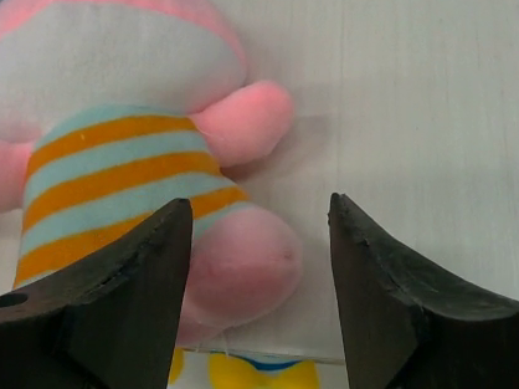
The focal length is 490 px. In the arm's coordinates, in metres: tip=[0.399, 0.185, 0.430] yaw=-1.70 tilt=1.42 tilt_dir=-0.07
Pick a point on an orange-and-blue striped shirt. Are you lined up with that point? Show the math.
Orange-and-blue striped shirt: pixel (113, 164)
Spot straight below the gripper: (279, 225)
Error right in the picture ≈ -0.045 m
Error up in the picture ≈ 0.015 m
Picture right, in the arm's axes = (cos(yaw), sin(yaw)) = (cos(-1.70), sin(-1.70)) = (-0.129, -0.992)
Picture up, in the arm's axes = (-sin(yaw), cos(yaw)) = (0.992, -0.129)
Move = error right × picture right + error up × picture up = -0.045 × (-0.129, -0.992) + 0.015 × (0.992, -0.129) = (0.021, 0.043) m
Goal = tip + move = (0.399, 0.185) + (0.021, 0.043) = (0.420, 0.228) m
Length of the move = √(0.021² + 0.043²) = 0.048 m
Lined up (within 0.02 m)? 0.048 ≥ 0.02, so no
